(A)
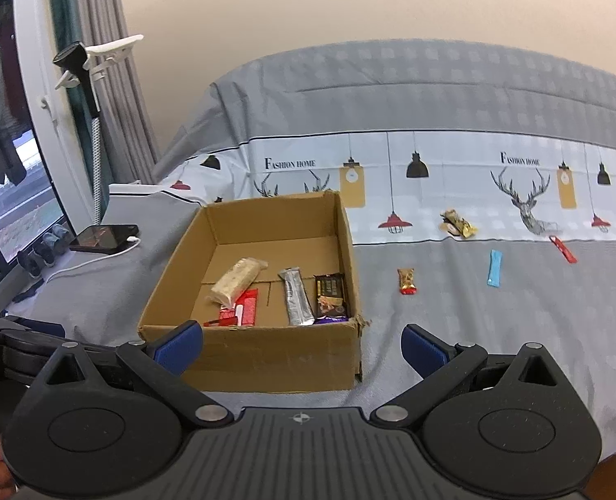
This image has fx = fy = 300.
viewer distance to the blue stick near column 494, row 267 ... 20.6 inches.
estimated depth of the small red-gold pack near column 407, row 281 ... 21.0 inches.
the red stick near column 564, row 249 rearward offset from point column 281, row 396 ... 5.0 inches.
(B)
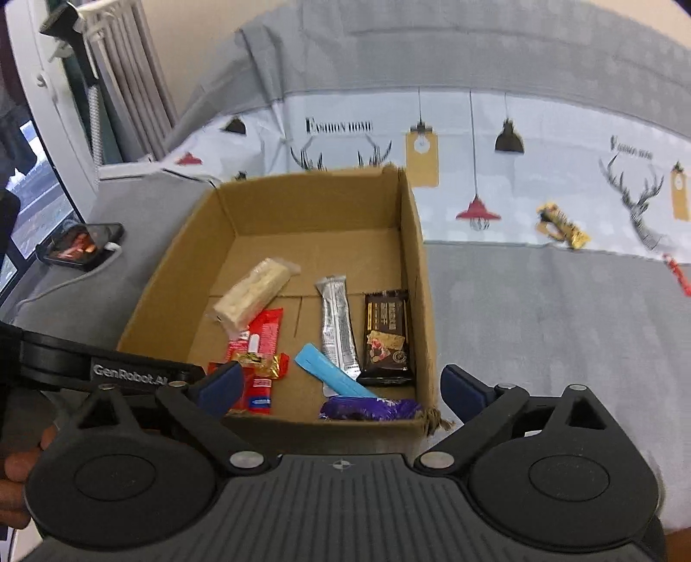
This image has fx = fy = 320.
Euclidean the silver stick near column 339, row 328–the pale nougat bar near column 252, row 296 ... 4.3 inches.
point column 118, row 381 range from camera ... 4.8 inches.
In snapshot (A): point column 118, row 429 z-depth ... 1.7 inches.
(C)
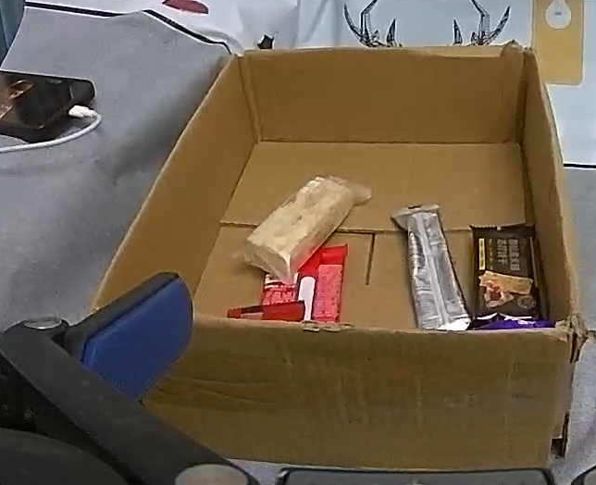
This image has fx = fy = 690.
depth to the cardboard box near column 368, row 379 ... 14.8 inches.
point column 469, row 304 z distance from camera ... 19.3 inches.
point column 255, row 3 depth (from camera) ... 28.2 inches.
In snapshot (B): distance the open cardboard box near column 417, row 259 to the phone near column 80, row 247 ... 16.1 inches.
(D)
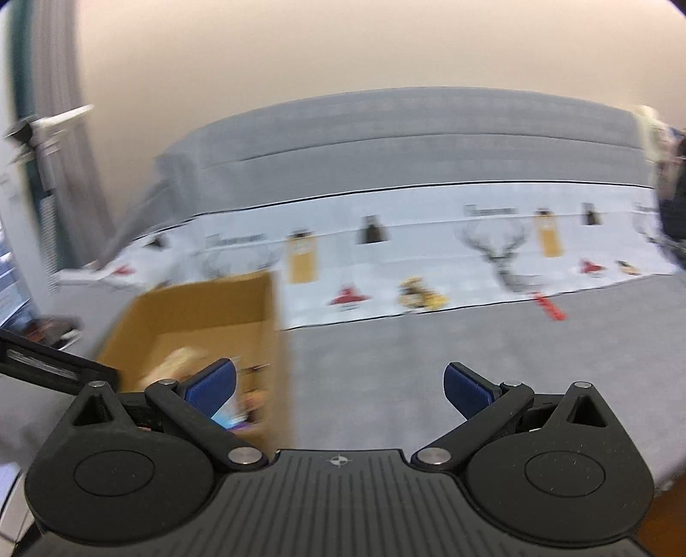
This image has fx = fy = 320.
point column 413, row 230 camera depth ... 27.9 inches.
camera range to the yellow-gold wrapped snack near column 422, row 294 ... 26.1 inches.
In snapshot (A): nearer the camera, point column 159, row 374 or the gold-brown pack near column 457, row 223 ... Point column 159, row 374.
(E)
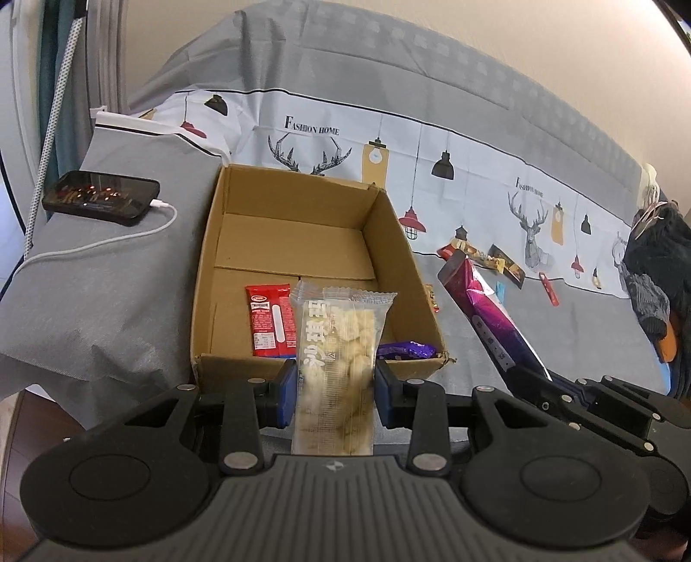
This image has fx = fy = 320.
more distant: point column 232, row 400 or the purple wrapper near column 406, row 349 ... The purple wrapper near column 406, row 349.
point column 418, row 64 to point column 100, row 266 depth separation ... 14.3 inches.
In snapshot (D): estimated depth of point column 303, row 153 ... 27.6 inches.
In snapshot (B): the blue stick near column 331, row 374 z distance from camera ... 12.1 inches.
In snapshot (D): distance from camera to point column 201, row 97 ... 29.9 inches.
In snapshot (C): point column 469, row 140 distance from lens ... 25.1 inches.
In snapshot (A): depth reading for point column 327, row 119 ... 28.4 inches.
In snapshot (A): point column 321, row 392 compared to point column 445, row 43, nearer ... Point column 321, row 392.
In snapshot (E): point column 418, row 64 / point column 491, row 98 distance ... 8.4 inches.
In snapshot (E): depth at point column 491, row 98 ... 25.6 inches.
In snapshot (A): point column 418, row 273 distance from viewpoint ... 21.9 inches.
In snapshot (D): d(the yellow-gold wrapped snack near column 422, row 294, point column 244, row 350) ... 14.8 inches.
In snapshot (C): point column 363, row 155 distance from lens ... 25.7 inches.
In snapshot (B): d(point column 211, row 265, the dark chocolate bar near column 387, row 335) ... 10.5 inches.
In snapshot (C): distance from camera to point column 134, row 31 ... 24.7 inches.
